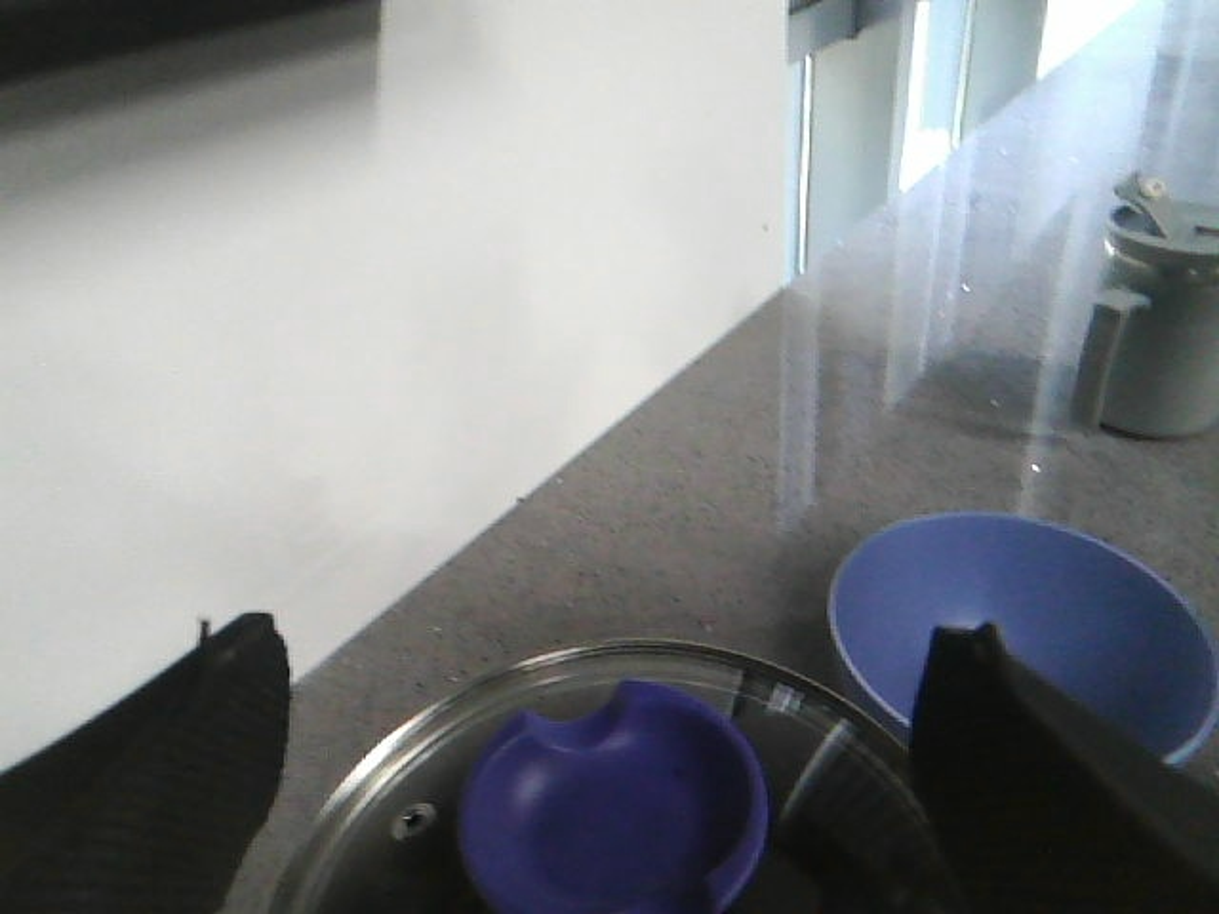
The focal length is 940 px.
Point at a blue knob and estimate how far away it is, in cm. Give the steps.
Position in the image: (614, 802)
Edge pixels: (461, 796), (768, 796)
Span in the image = 768 - 461 = 307 px
Physical span: about 6.2 cm
Depth = focal length * physical span / span in the image = 940 * 6.2 / 307 = 19.0 cm
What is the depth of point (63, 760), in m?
0.077
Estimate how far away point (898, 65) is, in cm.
158.2
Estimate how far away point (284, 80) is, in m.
0.378
